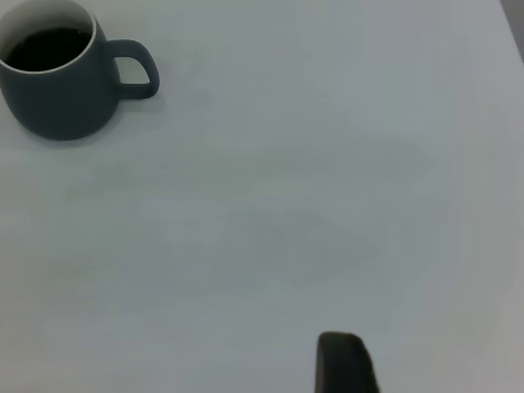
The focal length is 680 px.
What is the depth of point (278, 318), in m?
0.498
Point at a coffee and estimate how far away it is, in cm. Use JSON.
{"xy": [48, 48], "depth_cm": 58.5}
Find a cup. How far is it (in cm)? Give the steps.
Position in the image: (64, 103)
Edges: (29, 0), (106, 123)
Size in the image = √((106 − 29)² + (123 − 0)²) = 145 px
True size ≈ 11.8 cm
Depth = focal length × true size / size in the image = 680 × 11.8 / 145 = 55.3 cm
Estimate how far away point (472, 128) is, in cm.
58.1
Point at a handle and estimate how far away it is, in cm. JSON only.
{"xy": [121, 48], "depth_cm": 57.0}
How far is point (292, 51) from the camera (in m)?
0.627
